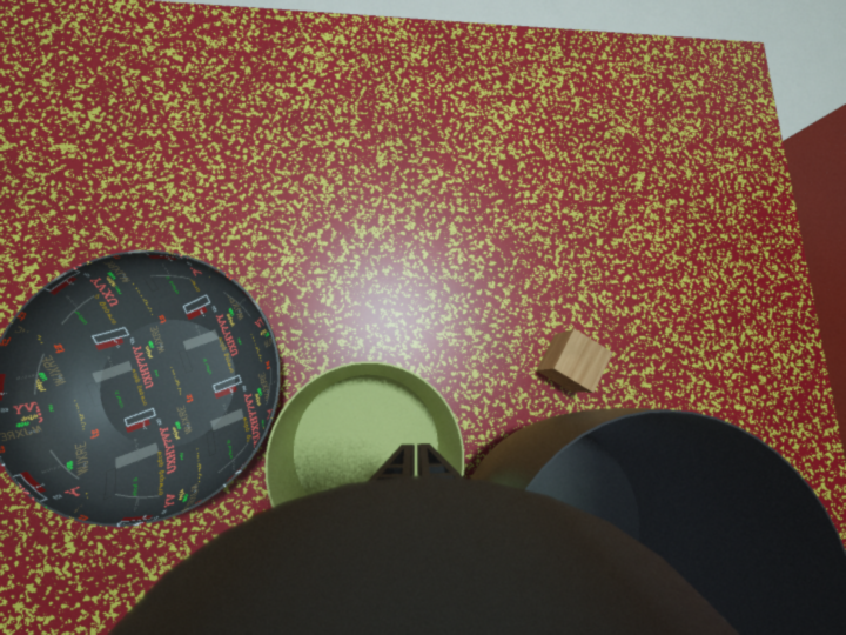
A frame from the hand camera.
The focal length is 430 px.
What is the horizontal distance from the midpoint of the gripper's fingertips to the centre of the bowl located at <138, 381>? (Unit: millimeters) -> 165 mm
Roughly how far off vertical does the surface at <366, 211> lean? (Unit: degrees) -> 90°
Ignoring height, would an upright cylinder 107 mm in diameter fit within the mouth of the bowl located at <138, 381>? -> Yes
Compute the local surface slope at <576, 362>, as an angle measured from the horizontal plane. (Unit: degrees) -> 0°
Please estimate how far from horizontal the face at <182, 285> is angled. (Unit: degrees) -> 39°
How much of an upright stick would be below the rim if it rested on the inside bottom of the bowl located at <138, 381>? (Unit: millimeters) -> 42 mm
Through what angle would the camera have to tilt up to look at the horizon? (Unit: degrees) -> 78°
